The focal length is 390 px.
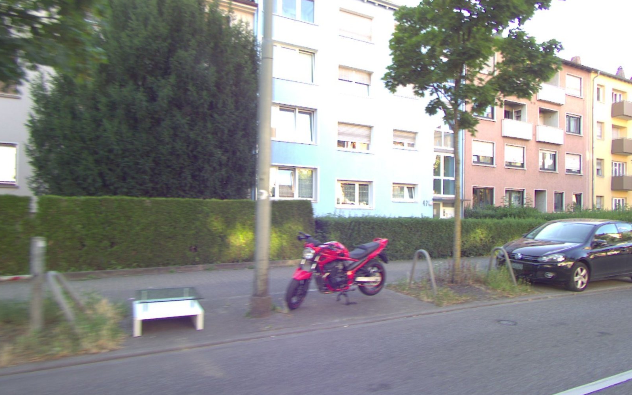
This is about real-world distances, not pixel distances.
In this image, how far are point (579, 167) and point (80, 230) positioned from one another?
107 feet

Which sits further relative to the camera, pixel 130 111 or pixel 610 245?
pixel 130 111

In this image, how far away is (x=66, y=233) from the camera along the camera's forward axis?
833 centimetres

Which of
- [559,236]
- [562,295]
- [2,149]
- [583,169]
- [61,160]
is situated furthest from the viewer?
[583,169]

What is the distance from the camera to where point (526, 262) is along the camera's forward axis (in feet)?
27.6

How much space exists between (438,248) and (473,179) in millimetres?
12480

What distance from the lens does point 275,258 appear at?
10.3 metres

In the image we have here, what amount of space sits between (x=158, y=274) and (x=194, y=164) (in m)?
3.43

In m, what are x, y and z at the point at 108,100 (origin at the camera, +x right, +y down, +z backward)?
(-5.44, -2.45, -10.23)

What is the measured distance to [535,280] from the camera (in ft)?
29.3

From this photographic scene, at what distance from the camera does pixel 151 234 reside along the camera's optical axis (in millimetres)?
9109

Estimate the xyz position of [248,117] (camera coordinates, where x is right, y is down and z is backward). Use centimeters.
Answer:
(-207, -232, -1188)

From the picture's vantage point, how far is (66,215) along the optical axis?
841 centimetres

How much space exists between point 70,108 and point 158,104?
7.91 feet

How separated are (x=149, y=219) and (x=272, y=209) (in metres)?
3.07

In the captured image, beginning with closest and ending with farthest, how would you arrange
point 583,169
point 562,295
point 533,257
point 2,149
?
point 562,295 < point 533,257 < point 2,149 < point 583,169

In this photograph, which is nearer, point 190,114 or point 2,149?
point 190,114

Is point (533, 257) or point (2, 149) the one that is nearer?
point (533, 257)

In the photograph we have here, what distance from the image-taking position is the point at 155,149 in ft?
34.0

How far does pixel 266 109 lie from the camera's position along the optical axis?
18.7ft

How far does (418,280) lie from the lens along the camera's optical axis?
25.7ft

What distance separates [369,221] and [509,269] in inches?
163

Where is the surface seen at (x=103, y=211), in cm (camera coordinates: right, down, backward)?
(-482, 32, -879)
